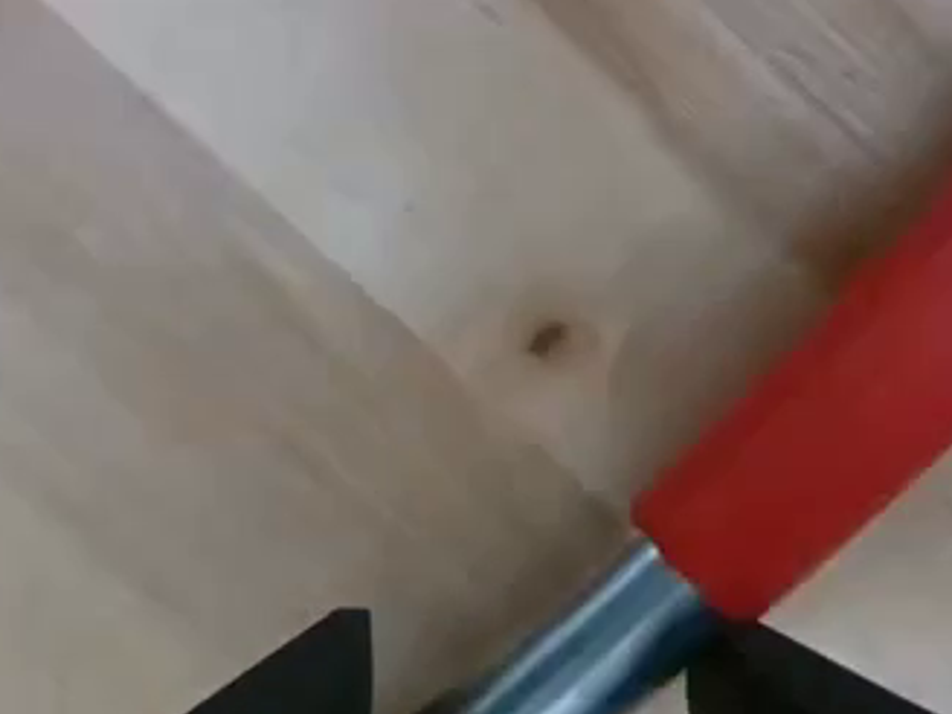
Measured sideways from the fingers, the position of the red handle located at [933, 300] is 1.3 inches to the right.
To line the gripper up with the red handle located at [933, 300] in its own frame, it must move 1.7 inches up.
